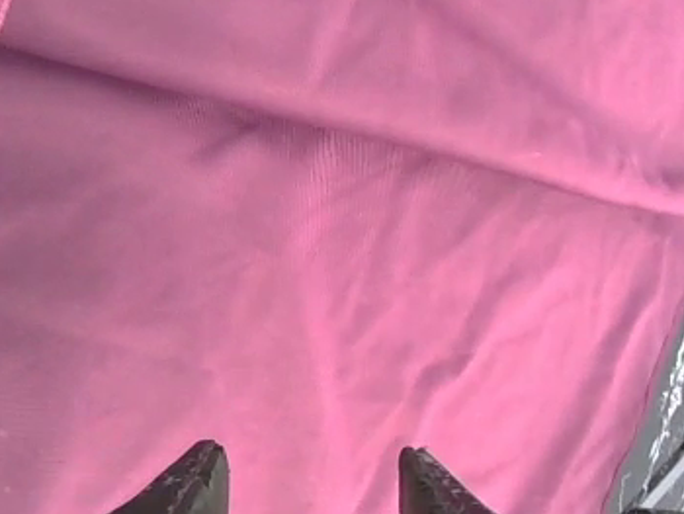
Q1. Would moving the gripper 7 cm in its pointing direction leave it still before the cloth at (317, 178)?
A1. Yes

Q2. aligned with the cloth at (317, 178) within 0.8 cm?
A2. No

